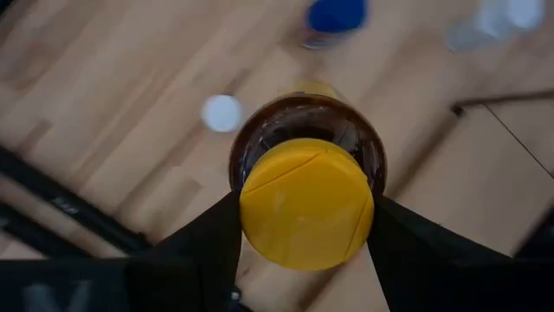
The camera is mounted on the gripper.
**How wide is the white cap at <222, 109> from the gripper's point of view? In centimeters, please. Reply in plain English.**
The white cap at <222, 109> is approximately 3.9 centimeters in width.

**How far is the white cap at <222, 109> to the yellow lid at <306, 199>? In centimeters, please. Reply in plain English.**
Measured in 3D, the distance from the white cap at <222, 109> to the yellow lid at <306, 199> is 21.7 centimeters.

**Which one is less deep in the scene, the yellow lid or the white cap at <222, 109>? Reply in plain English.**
Out of the yellow lid and the white cap at <222, 109>, closest to the camera is the yellow lid.

